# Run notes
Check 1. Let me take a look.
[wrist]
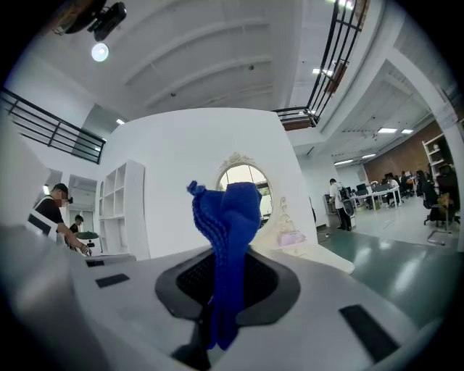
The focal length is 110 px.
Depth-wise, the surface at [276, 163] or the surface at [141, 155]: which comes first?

The surface at [276, 163].

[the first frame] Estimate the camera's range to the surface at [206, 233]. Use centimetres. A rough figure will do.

9 cm.

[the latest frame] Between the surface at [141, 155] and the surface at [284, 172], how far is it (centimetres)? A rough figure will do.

173 cm.

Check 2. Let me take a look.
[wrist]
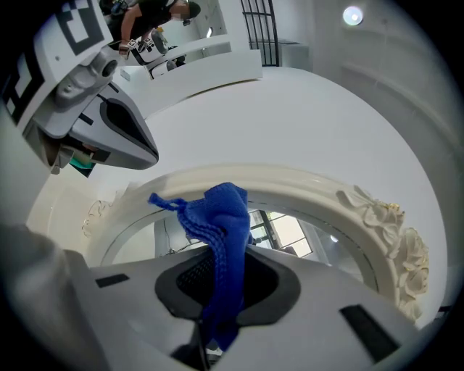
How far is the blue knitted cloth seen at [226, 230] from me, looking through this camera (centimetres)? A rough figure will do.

9 cm.

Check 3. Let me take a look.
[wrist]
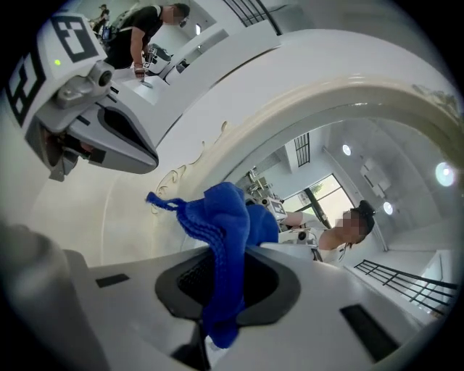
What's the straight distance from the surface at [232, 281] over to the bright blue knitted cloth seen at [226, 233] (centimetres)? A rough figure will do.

4 cm.

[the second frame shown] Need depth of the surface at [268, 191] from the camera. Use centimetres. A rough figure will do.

12 cm.

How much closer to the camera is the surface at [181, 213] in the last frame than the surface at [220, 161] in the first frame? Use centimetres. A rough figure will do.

82 cm.

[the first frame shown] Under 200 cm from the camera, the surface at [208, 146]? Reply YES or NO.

YES.

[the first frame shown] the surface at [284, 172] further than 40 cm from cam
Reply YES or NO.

YES.

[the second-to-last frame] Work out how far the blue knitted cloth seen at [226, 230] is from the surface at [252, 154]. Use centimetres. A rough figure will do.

12 cm.

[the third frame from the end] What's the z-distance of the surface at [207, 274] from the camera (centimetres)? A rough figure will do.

7 cm.

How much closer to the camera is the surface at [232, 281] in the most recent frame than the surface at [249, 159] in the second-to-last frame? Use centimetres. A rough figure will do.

8 cm.

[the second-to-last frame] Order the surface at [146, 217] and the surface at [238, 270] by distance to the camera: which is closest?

The surface at [238, 270].

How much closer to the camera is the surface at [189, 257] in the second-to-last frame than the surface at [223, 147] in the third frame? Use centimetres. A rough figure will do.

10 cm.

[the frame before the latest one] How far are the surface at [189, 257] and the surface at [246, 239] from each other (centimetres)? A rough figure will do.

5 cm.

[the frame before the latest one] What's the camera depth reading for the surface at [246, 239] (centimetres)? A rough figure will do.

9 cm.

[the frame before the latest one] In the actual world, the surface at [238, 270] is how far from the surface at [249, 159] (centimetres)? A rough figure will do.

13 cm.

